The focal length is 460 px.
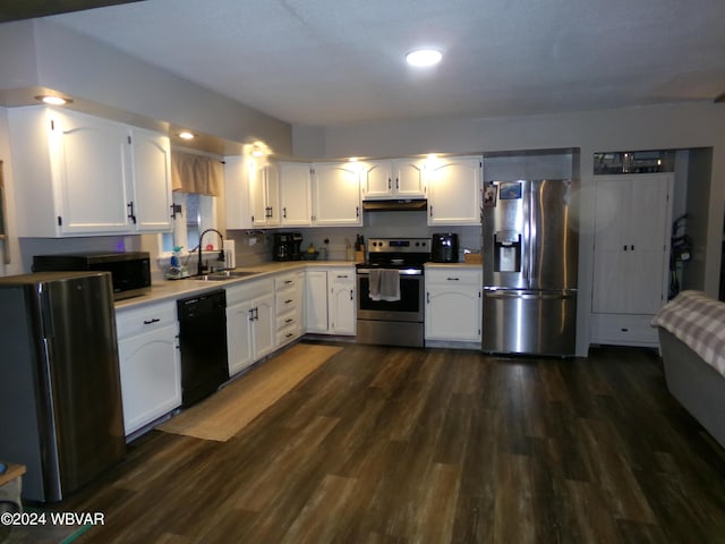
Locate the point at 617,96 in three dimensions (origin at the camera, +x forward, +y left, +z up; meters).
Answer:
(3.85, -2.13, 1.46)

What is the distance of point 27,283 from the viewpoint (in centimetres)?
217

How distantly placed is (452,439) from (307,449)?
0.91 m

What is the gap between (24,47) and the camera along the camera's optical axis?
7.56 feet

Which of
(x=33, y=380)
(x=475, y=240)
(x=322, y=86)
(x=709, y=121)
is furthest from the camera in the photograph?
(x=475, y=240)

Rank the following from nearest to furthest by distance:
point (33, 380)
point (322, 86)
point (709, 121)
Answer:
point (33, 380)
point (322, 86)
point (709, 121)

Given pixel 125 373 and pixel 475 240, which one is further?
pixel 475 240

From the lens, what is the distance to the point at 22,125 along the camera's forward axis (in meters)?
2.63

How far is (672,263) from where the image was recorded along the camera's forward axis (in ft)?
15.7

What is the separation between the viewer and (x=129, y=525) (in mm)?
2117

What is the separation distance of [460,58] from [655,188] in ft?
9.42

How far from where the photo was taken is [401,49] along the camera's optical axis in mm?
2719

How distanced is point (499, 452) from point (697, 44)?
2.66m

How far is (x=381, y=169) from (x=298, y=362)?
227 centimetres

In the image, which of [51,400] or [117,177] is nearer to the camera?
[51,400]

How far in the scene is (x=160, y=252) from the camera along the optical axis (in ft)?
13.0

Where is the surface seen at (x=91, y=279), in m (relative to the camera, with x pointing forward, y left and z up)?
(2.42, 1.42, -0.04)

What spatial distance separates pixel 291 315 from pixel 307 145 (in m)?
1.84

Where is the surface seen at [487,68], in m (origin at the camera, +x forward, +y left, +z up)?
(3.08, -0.84, 1.36)

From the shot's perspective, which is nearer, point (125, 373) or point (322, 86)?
point (125, 373)

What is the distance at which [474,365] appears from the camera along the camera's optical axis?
4.41 m

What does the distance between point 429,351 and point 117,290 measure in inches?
122

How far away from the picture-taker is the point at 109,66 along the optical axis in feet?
8.76
